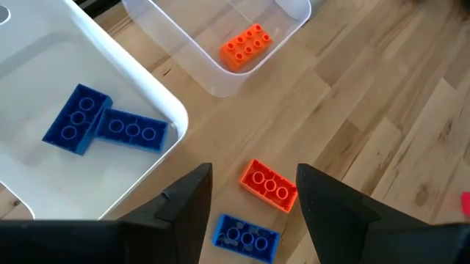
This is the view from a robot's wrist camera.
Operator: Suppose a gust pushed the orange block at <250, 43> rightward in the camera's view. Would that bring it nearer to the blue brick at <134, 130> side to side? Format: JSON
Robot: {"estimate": "no"}
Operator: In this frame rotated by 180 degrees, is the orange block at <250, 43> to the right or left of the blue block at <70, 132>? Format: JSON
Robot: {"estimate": "left"}
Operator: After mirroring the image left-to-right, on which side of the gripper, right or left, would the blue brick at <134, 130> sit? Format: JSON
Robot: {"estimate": "right"}
